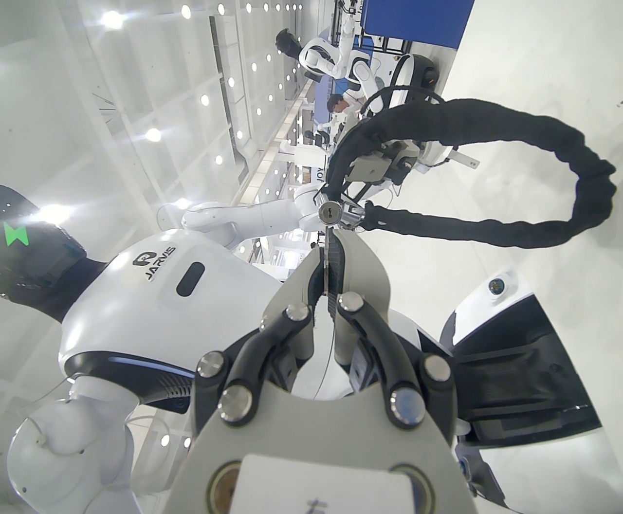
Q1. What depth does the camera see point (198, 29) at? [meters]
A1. 3.75 meters

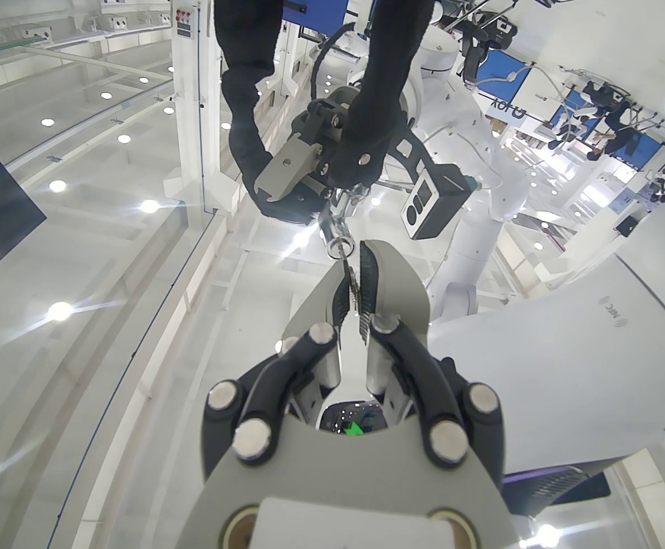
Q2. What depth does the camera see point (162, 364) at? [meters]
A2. 3.40 meters

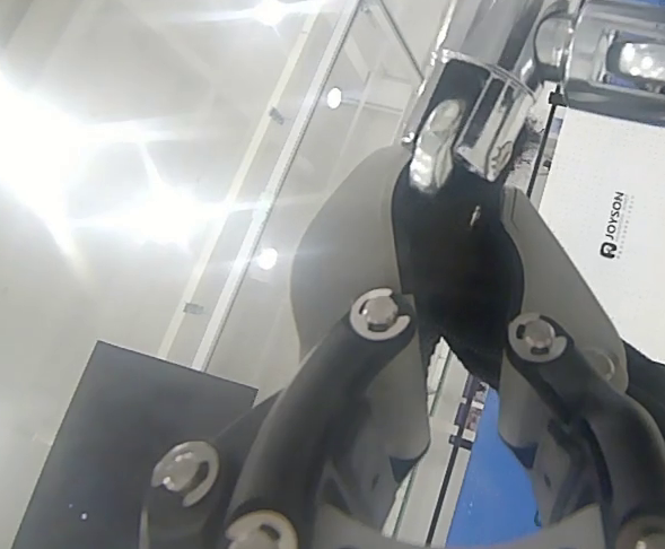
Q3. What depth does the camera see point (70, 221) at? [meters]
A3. 3.89 meters

